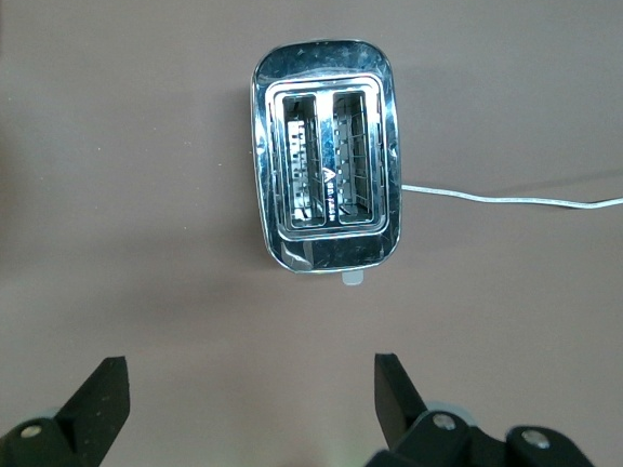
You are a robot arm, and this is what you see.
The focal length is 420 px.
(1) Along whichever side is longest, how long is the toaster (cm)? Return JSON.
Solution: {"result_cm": 24.6}
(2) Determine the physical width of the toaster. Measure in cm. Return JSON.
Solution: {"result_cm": 15.6}
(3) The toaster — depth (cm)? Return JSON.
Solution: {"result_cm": 44.7}
